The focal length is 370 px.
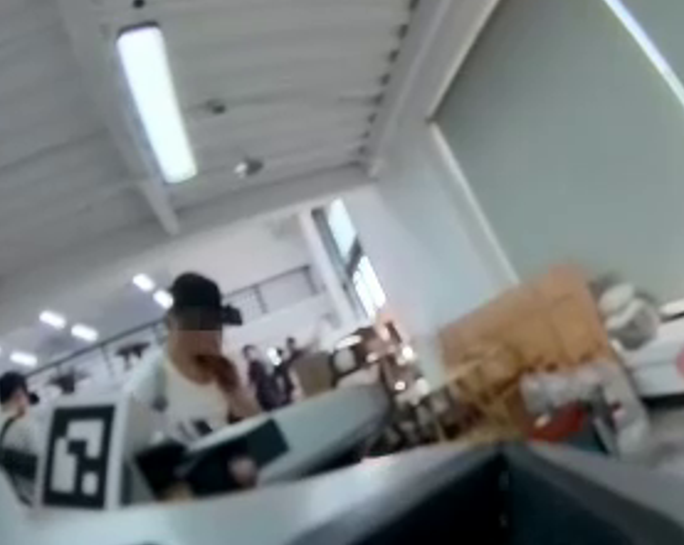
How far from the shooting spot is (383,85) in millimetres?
2798

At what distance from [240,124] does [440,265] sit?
1.877 metres

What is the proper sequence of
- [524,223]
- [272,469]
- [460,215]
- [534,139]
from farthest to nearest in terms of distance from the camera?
[460,215] > [524,223] > [534,139] > [272,469]

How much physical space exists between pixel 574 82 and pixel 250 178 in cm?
268.3

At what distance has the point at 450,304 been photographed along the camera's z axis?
311.0 centimetres

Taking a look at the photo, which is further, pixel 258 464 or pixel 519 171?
pixel 519 171

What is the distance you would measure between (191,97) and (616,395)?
2932mm

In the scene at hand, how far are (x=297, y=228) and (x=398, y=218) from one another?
5.548 feet

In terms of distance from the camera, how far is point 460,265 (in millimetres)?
2780

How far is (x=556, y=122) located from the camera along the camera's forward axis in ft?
5.524

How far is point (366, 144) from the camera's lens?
3.470 metres

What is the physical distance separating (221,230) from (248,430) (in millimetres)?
3362

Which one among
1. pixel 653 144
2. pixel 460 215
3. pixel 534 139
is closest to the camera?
pixel 653 144

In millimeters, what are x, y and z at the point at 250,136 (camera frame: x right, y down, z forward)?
(-722, -997, 2878)

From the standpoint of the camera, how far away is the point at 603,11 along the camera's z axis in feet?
3.917

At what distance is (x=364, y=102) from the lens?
2.949 metres

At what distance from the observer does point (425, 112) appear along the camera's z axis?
8.941ft

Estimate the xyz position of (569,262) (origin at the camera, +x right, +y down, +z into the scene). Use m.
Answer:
(1.154, -0.050, 1.676)

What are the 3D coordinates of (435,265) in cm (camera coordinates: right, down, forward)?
(78.2, -6.3, 313.0)

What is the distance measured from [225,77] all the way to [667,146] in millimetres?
2483

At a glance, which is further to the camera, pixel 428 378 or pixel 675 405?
pixel 428 378

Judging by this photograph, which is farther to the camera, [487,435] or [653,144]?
[487,435]

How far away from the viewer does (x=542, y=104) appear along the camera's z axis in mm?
1742
